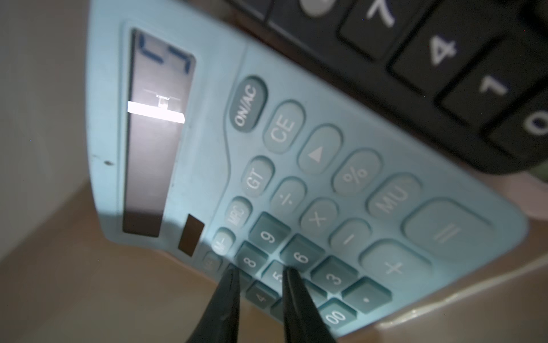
- From fingertips to the light blue calculator at (297, 178), what's the distance?
Options: 0.06 meters | 0.16 meters | 0.08 meters | 0.11 meters
- 0.06 meters
- From fingertips to the black calculator at (444, 59), what's the distance?
Options: 0.10 meters | 0.05 meters
- 0.10 meters
